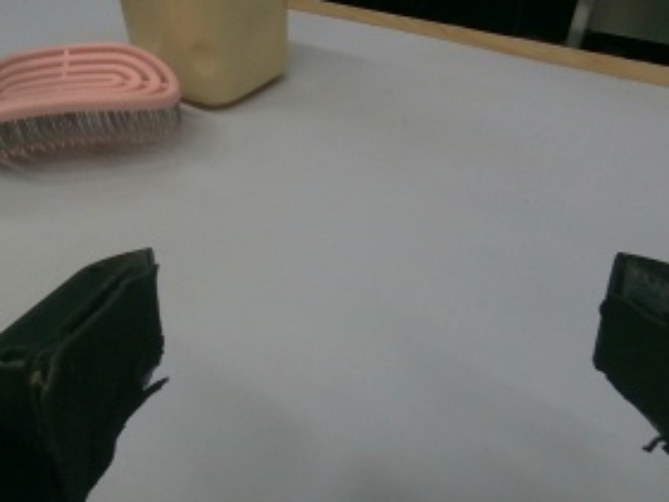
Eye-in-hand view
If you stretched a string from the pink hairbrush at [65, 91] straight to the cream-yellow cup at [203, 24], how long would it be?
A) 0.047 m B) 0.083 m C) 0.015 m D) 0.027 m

B)

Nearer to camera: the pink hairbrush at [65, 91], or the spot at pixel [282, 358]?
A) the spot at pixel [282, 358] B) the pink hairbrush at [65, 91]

A)

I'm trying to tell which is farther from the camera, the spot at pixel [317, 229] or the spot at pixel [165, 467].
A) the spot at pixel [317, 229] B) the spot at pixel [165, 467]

A)

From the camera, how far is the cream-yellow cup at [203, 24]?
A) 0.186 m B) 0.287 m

B)

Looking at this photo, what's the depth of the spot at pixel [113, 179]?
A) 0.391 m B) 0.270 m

B)

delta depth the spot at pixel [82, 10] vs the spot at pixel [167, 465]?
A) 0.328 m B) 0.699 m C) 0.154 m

A)

